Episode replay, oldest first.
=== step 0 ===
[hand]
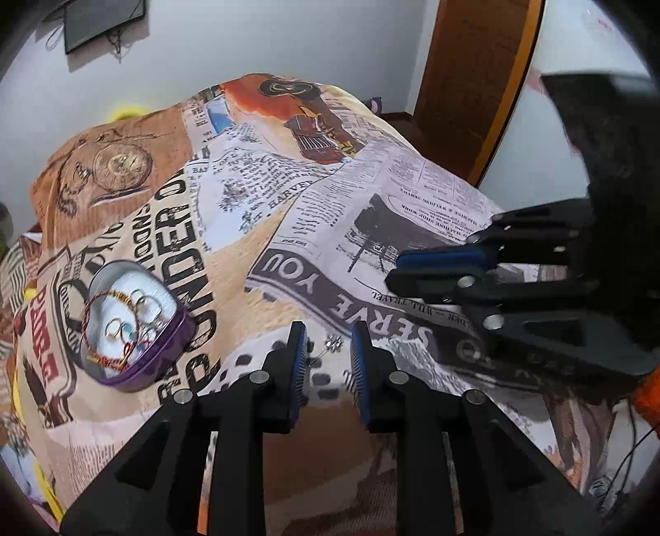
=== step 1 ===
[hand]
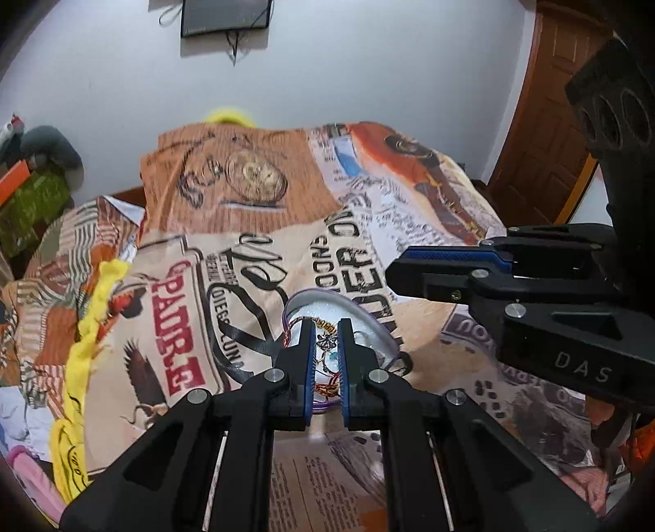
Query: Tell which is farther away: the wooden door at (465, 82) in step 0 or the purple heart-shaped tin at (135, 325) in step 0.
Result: wooden door
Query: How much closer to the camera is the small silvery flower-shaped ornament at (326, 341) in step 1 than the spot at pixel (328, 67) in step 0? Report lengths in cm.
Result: 103
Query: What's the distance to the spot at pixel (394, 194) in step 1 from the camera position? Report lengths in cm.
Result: 40
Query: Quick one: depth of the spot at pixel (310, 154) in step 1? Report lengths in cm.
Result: 60
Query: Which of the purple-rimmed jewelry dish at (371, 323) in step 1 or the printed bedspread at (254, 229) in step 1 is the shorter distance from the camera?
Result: purple-rimmed jewelry dish
